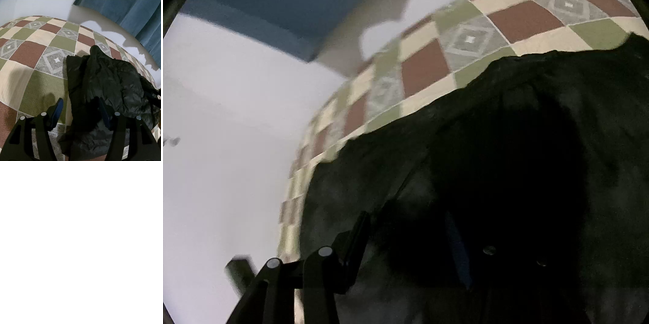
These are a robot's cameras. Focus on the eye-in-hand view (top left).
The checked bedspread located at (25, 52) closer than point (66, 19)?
yes
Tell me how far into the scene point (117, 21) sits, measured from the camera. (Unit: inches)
15.0 inches
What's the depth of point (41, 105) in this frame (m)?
0.129 metres
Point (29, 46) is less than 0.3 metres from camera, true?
yes
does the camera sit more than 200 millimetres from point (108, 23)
yes
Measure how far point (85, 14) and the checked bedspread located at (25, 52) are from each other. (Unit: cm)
53.6 centimetres
